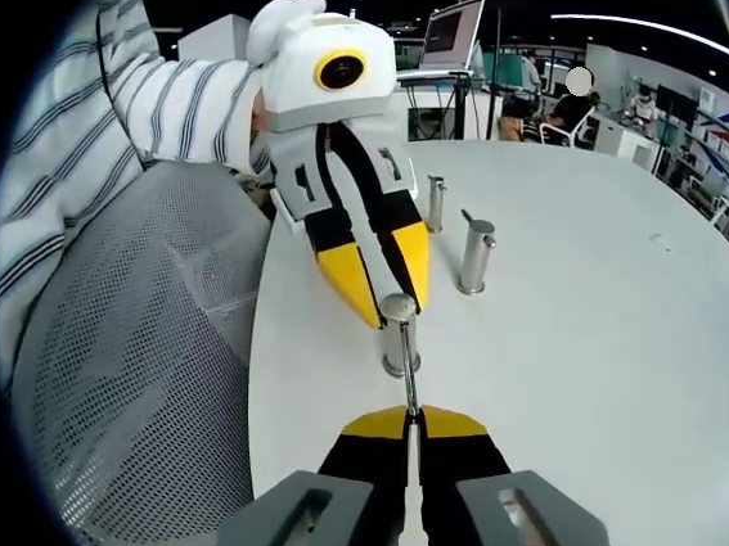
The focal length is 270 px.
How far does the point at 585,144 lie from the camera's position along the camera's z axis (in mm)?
2242

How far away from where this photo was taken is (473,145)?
54.2 cm

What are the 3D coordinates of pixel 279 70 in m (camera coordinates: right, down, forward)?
(-0.046, -0.102, 0.104)

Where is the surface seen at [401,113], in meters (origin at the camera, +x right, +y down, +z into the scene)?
(0.237, -1.178, 1.751)

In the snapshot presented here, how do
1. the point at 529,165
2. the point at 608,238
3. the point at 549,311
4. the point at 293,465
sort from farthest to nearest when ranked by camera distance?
the point at 529,165, the point at 608,238, the point at 549,311, the point at 293,465

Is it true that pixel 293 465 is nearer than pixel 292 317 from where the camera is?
Yes

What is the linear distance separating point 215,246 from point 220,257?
0.049 ft

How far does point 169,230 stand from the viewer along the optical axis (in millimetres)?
225

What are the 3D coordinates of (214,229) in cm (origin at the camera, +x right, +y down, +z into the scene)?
(-17.7, -5.2, 28.2)

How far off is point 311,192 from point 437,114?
8.423 feet

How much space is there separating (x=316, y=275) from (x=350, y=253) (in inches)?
5.35

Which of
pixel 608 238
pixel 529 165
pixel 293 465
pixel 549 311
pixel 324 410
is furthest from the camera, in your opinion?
pixel 529 165

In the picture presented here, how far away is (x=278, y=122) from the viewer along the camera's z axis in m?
0.134

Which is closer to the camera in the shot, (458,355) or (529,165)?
(458,355)

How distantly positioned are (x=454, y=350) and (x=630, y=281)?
24.5cm

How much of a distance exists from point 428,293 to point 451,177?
10.24 inches

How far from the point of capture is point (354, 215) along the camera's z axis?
1.125 feet

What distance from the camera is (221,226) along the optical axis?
29.3 centimetres

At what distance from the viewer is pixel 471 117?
1.731 meters

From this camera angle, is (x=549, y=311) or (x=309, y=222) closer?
(x=309, y=222)

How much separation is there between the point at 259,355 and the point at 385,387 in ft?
0.346

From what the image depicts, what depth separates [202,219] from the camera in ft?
0.888

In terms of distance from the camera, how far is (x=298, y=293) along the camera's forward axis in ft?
0.823
